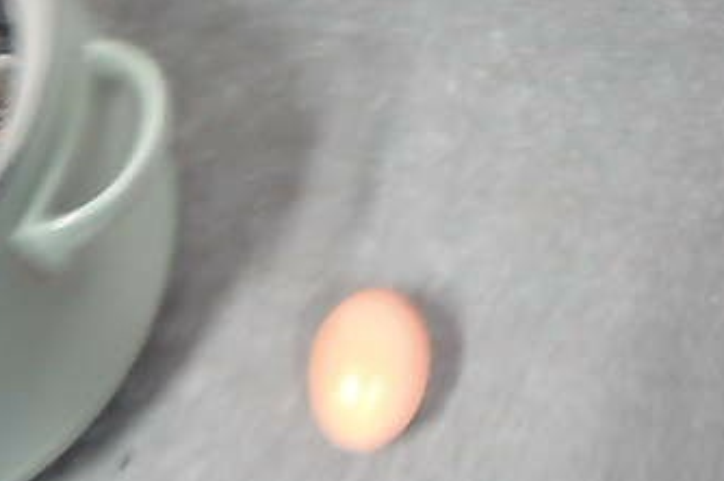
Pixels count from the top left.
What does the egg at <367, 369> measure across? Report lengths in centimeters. 4.3 cm
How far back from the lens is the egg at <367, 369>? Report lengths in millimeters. 339 mm
